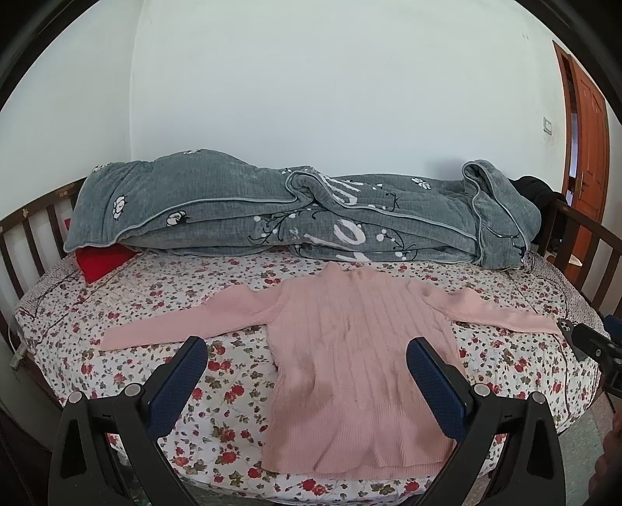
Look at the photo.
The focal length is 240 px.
**What is the distance between the camera and the spot at (506, 317)? Answer in mm. No need to be exact.**
422

**Distance between the spot at (248, 303) and the spot at (423, 294) please
Answer in mm. No need to be exact.**
423

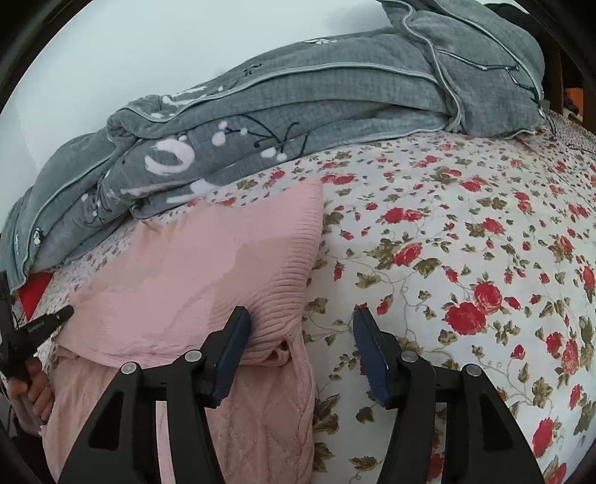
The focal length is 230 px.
**What is the distance between the camera and the spot at (272, 422)? Answer in mm. No need to be exact.**
87

**Distance between the spot at (344, 338) and the spot at (409, 355) please
Answer in mm. No need to be exact.**
48

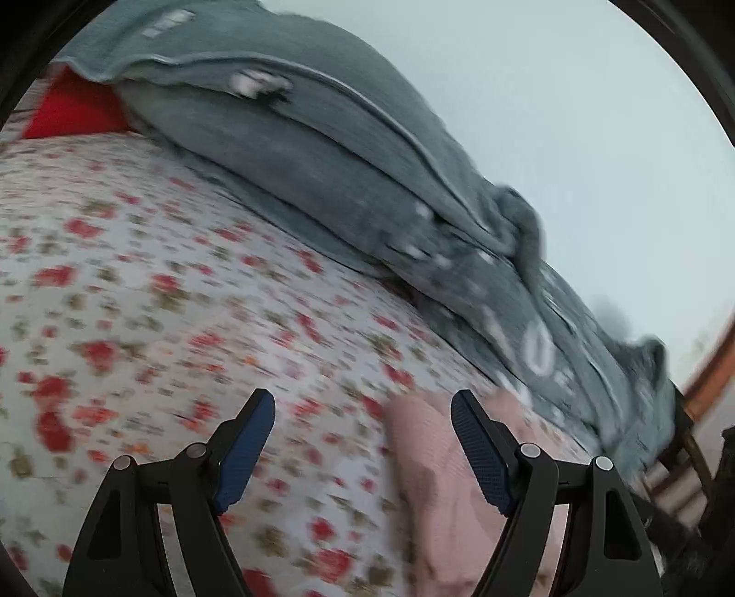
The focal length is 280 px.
**What is the distance between the camera and the spot at (564, 153)? Answer in mm. No need to be exact.**
495

**Distance between the spot at (233, 274) and the spot at (457, 177) please
Answer in mm. No need to be exact.**
308

